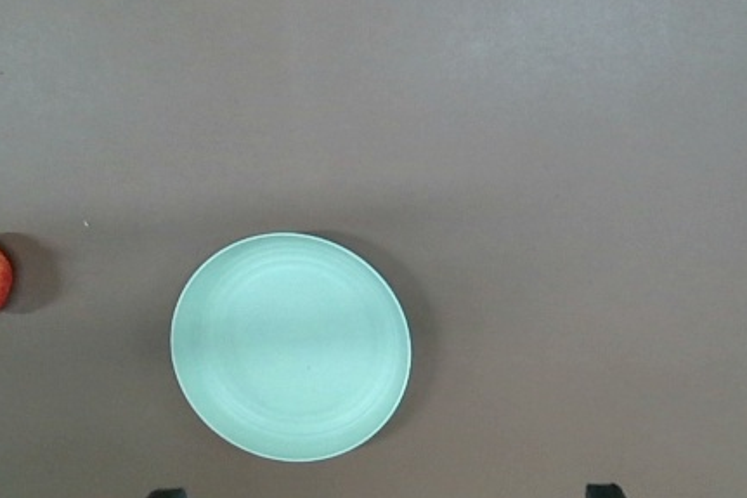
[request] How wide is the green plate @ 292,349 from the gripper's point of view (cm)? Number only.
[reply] 22.2
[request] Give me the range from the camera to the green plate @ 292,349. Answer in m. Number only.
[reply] 0.641
